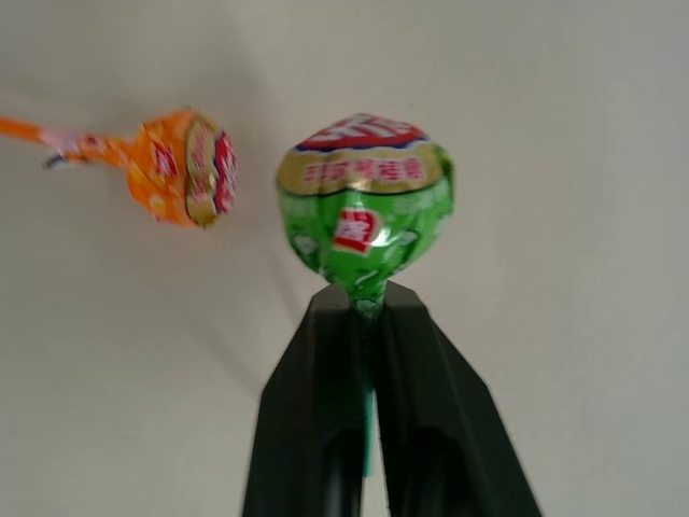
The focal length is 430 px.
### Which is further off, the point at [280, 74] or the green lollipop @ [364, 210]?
the point at [280, 74]

